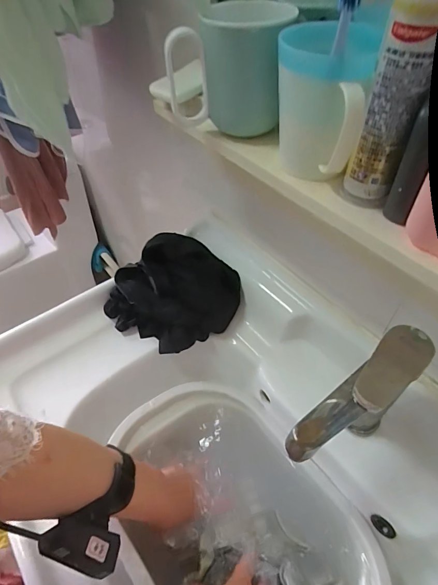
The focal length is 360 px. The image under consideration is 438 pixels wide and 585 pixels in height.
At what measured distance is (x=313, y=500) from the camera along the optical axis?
0.46 meters

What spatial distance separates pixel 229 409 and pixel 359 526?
0.700ft

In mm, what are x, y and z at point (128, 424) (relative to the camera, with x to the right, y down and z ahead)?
(-123, 179, 493)

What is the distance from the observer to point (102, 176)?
1.21 m

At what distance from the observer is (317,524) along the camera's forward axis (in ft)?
1.48

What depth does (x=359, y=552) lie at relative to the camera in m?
0.43

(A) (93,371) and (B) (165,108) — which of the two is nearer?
(B) (165,108)

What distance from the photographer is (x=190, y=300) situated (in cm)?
54.6

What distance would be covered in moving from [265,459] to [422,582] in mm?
217

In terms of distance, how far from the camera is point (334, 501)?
0.46m

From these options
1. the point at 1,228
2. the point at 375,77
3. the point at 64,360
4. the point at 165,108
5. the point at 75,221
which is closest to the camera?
the point at 375,77

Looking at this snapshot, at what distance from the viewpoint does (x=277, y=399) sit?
0.53 m

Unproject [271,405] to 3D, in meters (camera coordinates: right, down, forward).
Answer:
(0.077, 0.164, 0.530)

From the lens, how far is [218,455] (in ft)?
1.67

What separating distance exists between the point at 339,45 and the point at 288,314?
0.36 metres

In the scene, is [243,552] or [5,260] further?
[5,260]

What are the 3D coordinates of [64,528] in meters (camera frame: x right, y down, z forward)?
(-0.134, 0.205, 0.316)

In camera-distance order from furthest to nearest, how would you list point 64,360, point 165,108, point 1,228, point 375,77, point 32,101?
point 1,228, point 64,360, point 32,101, point 165,108, point 375,77

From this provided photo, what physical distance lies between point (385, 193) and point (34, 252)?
4.246 ft

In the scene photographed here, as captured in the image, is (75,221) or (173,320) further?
(75,221)

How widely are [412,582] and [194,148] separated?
1.03 meters

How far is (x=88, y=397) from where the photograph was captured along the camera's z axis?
521mm

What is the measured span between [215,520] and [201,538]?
28 millimetres
